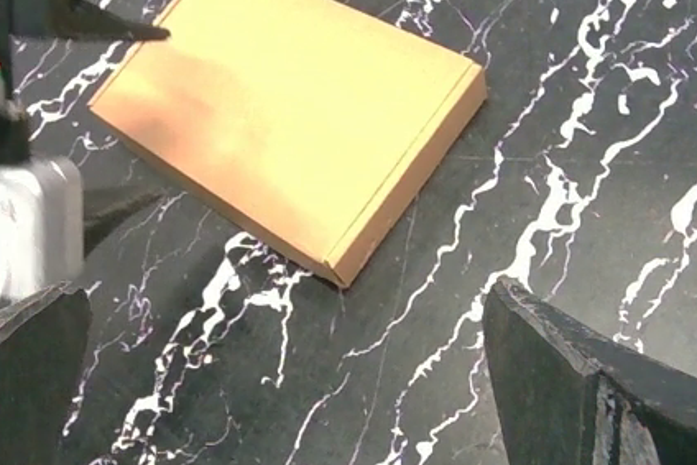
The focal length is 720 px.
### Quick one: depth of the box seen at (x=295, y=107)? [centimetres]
38.8 cm

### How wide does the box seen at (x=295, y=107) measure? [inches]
5.3 in

